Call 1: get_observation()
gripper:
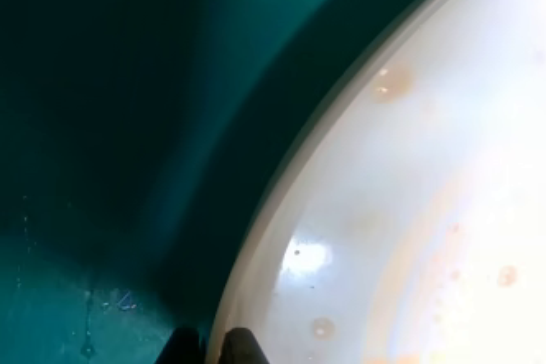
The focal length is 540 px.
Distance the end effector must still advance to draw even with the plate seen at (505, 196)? 0.019 meters.
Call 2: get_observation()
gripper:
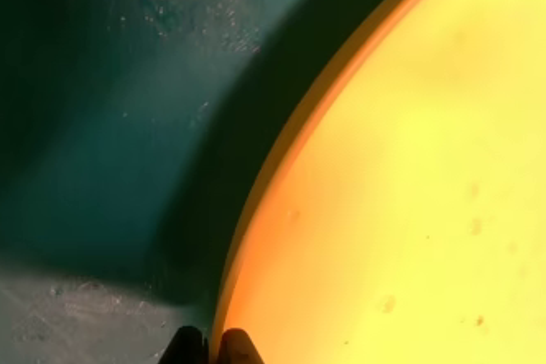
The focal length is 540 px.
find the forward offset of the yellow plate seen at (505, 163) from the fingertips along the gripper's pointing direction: 0.027 meters.
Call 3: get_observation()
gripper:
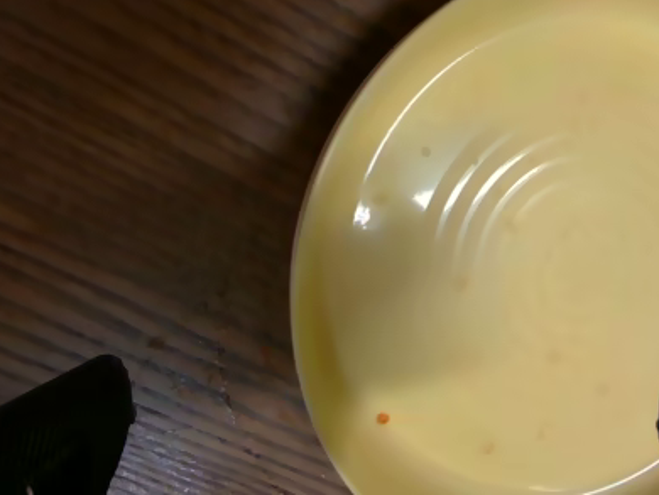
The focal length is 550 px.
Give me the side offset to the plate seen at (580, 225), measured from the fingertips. Right 0.059 meters.
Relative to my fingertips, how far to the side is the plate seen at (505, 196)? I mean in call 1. Right 0.058 meters.
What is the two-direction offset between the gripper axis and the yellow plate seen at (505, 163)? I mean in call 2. Right 0.061 meters, up 0.025 meters.
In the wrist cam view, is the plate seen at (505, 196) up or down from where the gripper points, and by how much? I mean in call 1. Up 0.021 meters.
